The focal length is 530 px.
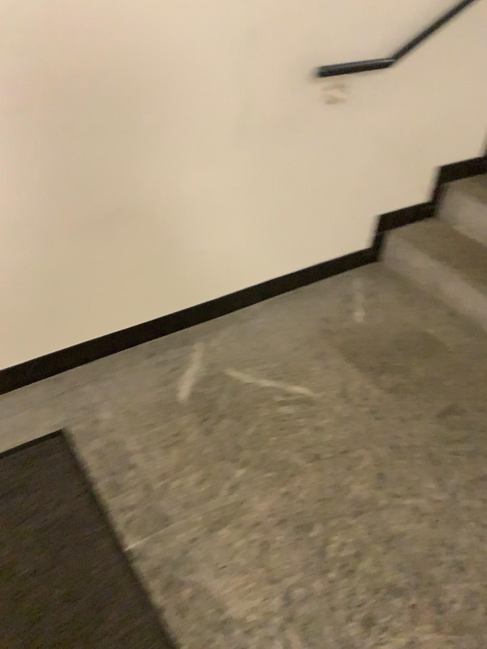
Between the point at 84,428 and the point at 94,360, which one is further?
the point at 94,360

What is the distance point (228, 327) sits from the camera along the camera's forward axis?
2.06 metres

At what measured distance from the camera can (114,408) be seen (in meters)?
1.72

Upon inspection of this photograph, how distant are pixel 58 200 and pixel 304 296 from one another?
3.61 ft

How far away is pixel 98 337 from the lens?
1844mm

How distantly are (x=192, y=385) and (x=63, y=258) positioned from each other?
0.59m

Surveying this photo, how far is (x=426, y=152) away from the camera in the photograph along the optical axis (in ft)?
7.27

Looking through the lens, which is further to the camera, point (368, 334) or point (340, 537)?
point (368, 334)

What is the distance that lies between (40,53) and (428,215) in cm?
180

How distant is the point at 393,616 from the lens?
126cm

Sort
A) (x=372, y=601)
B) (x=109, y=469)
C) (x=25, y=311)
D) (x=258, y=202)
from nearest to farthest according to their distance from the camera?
1. (x=372, y=601)
2. (x=109, y=469)
3. (x=25, y=311)
4. (x=258, y=202)

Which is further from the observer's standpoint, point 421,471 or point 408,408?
point 408,408

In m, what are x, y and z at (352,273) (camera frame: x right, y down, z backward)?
(0.49, -0.19, -2.38)

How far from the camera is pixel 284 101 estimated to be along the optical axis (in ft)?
5.58

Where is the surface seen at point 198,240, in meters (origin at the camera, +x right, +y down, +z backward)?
(-0.15, -0.26, -1.84)

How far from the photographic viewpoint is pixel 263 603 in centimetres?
127

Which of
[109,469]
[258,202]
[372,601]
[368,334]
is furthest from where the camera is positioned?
[368,334]

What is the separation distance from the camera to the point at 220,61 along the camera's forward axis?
151 cm

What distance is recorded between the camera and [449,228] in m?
2.41

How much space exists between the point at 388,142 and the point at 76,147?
1.21 m

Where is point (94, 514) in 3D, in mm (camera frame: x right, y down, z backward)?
(-394, 523, -1416)

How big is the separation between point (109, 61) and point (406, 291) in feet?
4.98

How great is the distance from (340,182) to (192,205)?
0.64 metres
